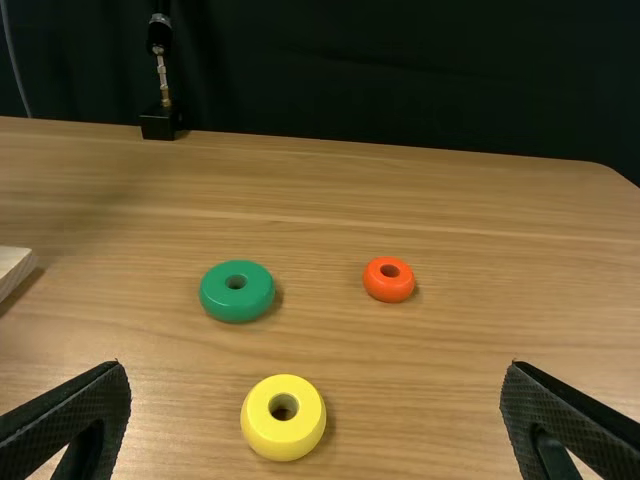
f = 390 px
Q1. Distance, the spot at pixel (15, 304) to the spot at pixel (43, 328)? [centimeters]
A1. 3.9 cm

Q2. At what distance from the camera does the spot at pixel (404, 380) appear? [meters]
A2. 0.266 m

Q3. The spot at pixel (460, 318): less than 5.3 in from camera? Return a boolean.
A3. false

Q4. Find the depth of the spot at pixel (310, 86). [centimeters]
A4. 67.0 cm

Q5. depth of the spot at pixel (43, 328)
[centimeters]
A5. 27.9 cm

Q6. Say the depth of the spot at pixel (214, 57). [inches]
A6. 25.7 in

